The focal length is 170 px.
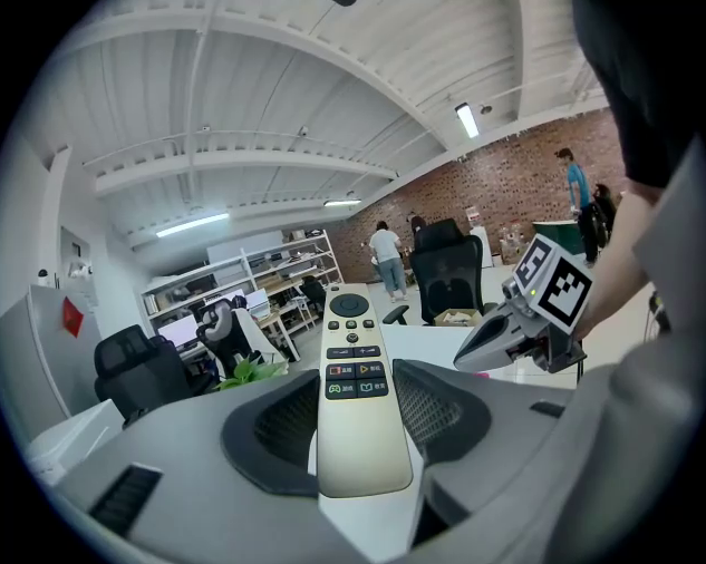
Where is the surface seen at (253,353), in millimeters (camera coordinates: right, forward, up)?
(-902, 1337, -659)

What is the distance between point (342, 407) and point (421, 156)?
461.6cm

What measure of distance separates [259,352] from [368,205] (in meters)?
4.716

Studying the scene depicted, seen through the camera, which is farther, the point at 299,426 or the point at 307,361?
the point at 307,361

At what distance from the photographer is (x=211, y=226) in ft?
9.159

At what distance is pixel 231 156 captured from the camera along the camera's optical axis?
1.459 metres

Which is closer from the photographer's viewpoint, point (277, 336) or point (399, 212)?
point (277, 336)

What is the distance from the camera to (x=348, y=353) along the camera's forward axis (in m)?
0.108

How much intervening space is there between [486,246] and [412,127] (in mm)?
2625

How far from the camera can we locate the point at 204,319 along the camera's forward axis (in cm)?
116.5

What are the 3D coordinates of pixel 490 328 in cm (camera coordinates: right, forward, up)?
(19.7, 19.8, -6.8)

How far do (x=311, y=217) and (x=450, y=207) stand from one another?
3533mm

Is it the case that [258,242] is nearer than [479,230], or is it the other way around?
[479,230]

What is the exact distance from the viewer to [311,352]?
7.845 feet

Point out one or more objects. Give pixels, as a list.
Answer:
- brick wall (520,169)

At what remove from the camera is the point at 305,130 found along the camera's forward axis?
1680mm

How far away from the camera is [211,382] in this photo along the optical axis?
1620 mm

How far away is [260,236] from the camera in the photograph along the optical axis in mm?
4107
